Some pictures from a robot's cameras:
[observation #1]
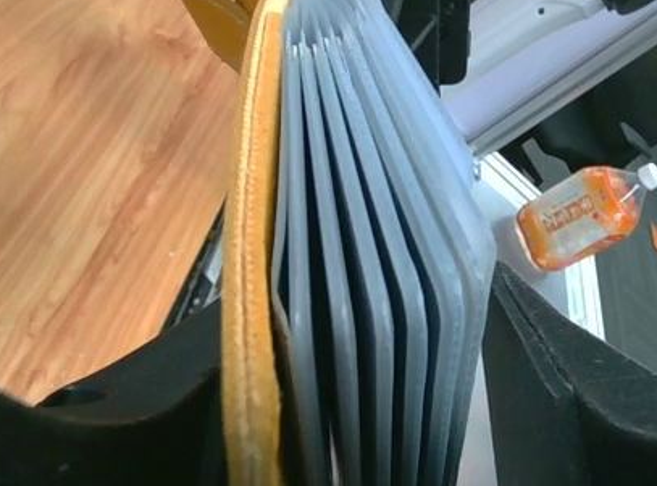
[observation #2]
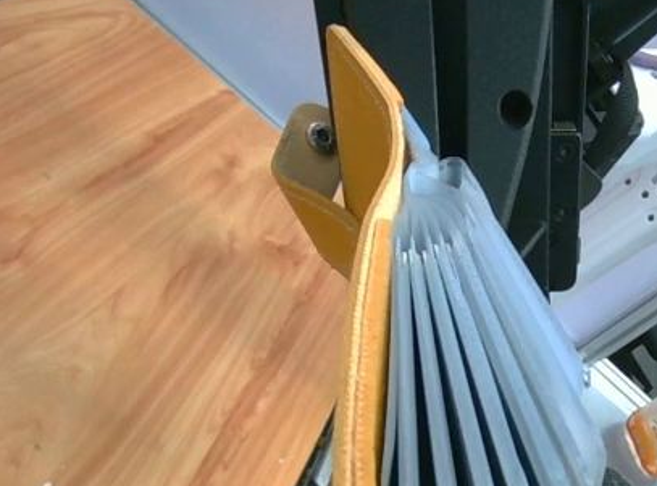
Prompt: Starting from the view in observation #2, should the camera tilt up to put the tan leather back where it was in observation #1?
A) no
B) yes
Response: A)

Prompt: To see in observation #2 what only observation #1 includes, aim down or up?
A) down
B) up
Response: A)

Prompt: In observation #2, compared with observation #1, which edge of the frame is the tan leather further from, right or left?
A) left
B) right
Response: A)

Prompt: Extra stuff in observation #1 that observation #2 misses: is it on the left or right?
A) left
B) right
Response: B)

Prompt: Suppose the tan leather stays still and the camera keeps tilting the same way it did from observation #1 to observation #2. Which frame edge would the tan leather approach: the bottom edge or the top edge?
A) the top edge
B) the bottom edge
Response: B)

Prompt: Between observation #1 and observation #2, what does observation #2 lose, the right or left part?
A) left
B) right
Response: B)

